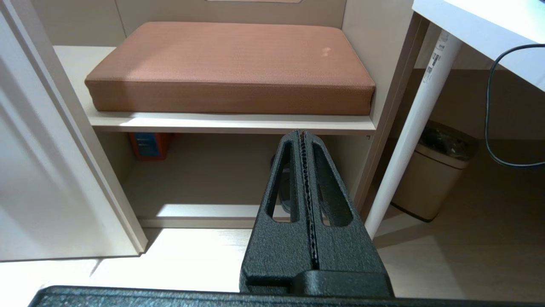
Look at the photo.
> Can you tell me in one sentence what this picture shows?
A black gripper points toward an open cabinet with a brown cushion on top, beside a white table leg and a bin.
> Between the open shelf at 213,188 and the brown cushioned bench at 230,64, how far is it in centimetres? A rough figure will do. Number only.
45
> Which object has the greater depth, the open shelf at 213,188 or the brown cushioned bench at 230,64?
open shelf
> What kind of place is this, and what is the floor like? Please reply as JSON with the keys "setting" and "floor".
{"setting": "indoor room with a built-in cabinet and a white table", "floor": "light-coloured, with bright light falling on part of it"}
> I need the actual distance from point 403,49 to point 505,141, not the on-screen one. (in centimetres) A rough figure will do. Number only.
113
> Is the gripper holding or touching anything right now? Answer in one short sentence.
The gripper doesn't appear to be holding anything.
